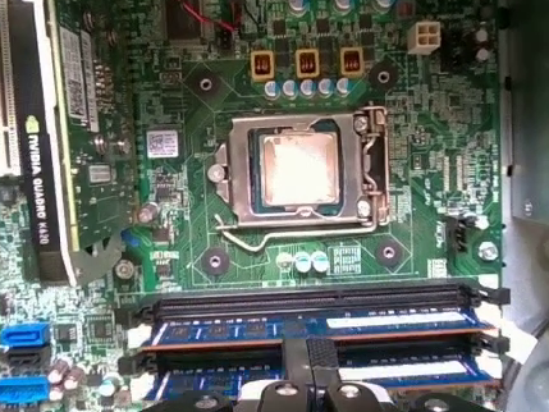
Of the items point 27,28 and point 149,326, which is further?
point 149,326

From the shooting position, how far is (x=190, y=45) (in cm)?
21.0

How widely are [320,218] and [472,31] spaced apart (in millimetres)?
102

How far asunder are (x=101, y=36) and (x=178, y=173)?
0.209 feet

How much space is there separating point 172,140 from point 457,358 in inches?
5.84

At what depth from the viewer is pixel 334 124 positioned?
8.26 inches

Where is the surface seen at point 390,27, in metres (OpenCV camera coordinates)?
(0.049, -0.075, 0.212)

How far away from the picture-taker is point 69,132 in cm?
14.3

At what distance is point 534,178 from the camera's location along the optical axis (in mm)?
210

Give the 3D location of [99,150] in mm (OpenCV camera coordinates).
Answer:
(-57, -18, 164)

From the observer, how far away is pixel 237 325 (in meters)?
0.206

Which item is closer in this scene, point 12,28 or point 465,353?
point 12,28

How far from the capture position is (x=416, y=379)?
0.196 metres

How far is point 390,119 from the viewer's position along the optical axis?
21.6 cm

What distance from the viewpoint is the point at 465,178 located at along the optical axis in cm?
21.9

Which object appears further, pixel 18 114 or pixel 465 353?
pixel 465 353

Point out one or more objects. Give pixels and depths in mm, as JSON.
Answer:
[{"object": "graphics card", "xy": [41, 145], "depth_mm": 143}, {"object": "processor socket", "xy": [300, 172], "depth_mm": 211}]

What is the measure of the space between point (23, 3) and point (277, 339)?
0.142m
